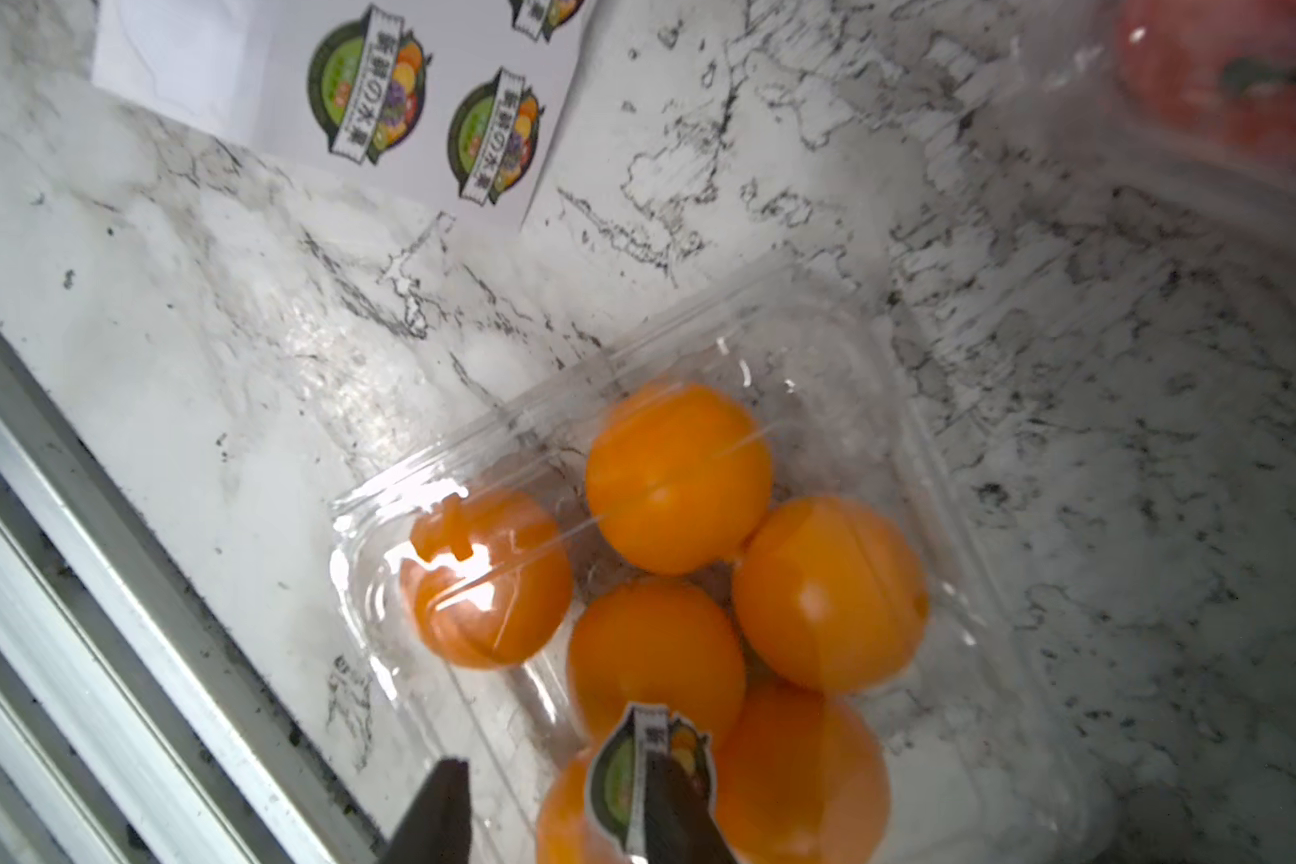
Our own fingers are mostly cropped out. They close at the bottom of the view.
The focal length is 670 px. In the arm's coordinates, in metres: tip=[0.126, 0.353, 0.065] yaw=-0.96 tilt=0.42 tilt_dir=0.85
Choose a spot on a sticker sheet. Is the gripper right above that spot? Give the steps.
Sticker sheet: at (347, 1)
Where the gripper would land: (578, 723)
Offset right in the image ~ -0.044 m
Offset up in the image ~ 0.121 m
Image right, in the arm's axes = (cos(yaw), sin(yaw)) = (cos(-0.96), sin(-0.96)) = (0.574, -0.819)
Image up, in the arm's axes = (-sin(yaw), cos(yaw)) = (0.819, 0.574)
Move = offset right * image right + offset up * image up = -0.044 * (0.574, -0.819) + 0.121 * (0.819, 0.574) = (0.074, 0.105) m
Target = tip + move = (0.126, 0.353) + (0.074, 0.105) = (0.200, 0.458) m
Length of the move = sqrt(0.074**2 + 0.105**2) = 0.128 m
Lined up (within 0.02 m)? 0.128 >= 0.02, so no
